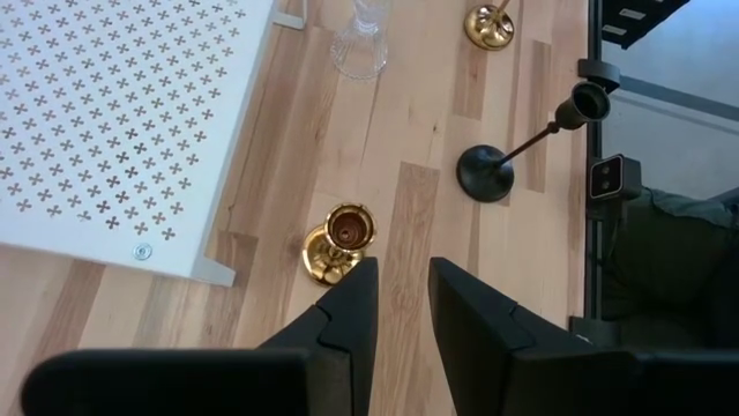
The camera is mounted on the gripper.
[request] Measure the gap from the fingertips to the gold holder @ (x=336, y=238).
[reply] 13.4 cm
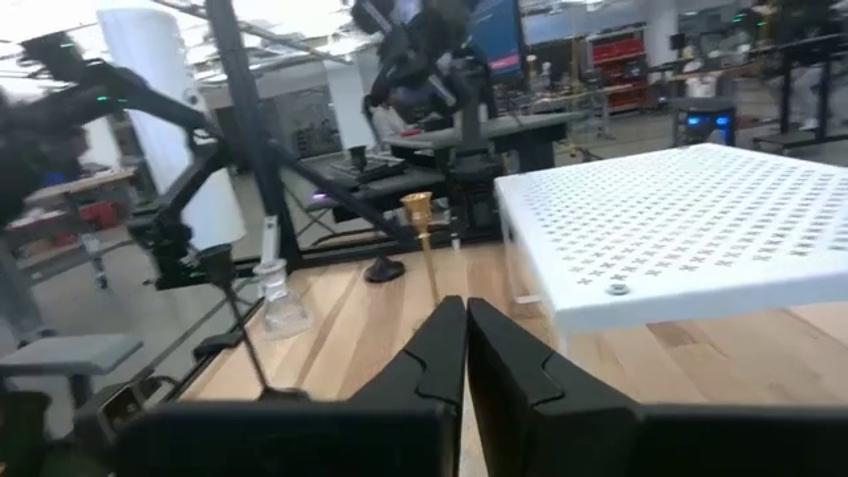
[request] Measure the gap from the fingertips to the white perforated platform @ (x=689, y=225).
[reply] 20.8 cm
